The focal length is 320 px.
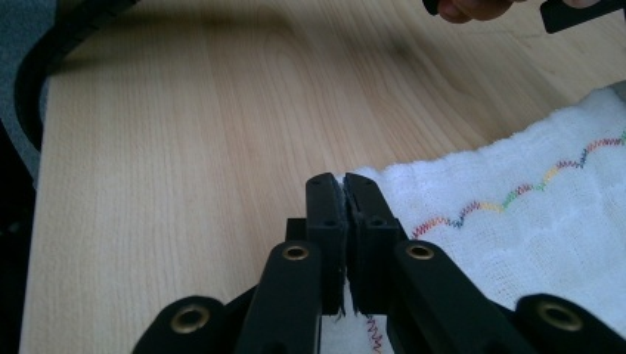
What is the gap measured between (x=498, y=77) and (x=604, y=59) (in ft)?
0.441

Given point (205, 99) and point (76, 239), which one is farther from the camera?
point (205, 99)

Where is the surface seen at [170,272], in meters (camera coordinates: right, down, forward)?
(-0.058, 0.039, 0.132)

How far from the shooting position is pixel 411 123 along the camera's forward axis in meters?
0.202

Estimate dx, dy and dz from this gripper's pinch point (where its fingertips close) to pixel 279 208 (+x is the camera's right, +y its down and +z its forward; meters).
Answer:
(-0.024, 0.007, 0.043)

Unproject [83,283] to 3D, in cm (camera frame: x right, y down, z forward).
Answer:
(-8.9, 4.1, 12.4)

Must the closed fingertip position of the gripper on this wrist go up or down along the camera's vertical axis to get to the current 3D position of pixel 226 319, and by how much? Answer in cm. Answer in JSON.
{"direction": "down", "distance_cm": 1.8}

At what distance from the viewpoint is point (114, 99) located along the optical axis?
170 mm

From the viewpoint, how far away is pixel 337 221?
0.080 meters

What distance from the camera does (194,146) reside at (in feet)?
0.538

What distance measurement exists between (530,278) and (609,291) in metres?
0.044

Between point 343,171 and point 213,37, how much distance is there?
0.409 feet

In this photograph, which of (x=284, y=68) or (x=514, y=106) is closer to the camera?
(x=284, y=68)

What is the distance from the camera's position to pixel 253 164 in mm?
165

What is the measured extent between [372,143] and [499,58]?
15.9 cm

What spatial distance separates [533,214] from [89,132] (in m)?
0.233

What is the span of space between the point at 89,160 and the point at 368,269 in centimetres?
14.2

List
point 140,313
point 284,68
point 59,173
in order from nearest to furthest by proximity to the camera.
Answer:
point 140,313, point 59,173, point 284,68

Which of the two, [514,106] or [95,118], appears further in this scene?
[514,106]

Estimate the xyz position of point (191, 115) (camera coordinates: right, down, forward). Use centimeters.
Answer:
(-6.5, -3.4, 17.4)

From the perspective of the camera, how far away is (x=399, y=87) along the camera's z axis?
21.7 centimetres

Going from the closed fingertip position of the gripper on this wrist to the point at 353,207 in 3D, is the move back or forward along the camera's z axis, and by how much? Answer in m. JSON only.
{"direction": "back", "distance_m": 0.022}

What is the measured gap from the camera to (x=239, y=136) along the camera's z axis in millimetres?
173

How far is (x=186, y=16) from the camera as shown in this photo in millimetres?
214

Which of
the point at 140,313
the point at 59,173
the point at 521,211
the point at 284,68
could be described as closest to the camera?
the point at 140,313

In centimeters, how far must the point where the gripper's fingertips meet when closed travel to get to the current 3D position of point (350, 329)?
4.6

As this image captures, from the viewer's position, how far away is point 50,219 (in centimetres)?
13.4
